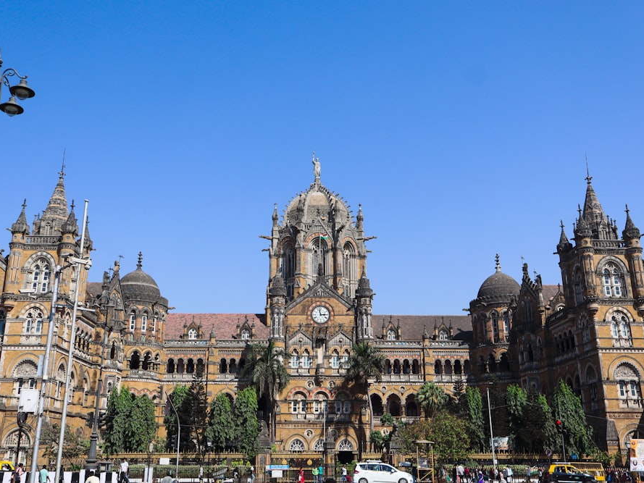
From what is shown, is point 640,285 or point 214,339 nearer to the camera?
point 640,285

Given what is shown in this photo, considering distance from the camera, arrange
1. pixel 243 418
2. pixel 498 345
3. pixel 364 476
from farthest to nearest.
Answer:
pixel 498 345
pixel 243 418
pixel 364 476

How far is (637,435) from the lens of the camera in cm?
5526

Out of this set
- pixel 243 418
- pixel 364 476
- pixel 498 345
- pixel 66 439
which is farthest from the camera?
pixel 498 345

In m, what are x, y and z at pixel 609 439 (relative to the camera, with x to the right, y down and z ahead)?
(24.61, 16.99, 55.17)

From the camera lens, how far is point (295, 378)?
239 feet

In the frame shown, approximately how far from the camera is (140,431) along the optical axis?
59.9 metres

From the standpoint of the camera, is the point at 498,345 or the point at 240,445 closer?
the point at 240,445

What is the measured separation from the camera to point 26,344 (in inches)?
2280

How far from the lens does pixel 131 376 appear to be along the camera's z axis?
71.8 m

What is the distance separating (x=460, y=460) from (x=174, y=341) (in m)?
39.6

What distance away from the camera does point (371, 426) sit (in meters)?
69.2

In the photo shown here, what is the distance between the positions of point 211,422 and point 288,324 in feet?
59.7

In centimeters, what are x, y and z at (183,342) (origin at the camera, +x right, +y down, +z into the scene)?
(-1673, 1217, 7714)

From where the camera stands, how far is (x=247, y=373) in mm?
71388

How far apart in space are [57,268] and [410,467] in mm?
30012

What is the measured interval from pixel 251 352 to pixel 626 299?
3814 cm

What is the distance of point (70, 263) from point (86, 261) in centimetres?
78

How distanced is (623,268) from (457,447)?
23.5 m

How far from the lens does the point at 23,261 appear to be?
60539 millimetres

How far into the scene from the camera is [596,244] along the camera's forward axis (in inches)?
2454

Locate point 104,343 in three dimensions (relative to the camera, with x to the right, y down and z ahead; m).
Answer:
(-22.62, 10.63, 66.31)

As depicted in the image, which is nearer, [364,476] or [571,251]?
[364,476]
